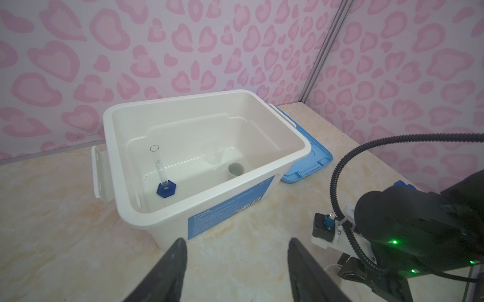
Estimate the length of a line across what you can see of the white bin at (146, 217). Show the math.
Physical size ~ 31.9 cm
Edge pixels: (93, 182), (304, 157)
Apparent size = sqrt((304 - 93)**2 + (182 - 157)**2) = 212 px
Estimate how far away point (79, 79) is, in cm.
38.5
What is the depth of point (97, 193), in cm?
20.8
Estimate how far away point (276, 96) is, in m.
0.79
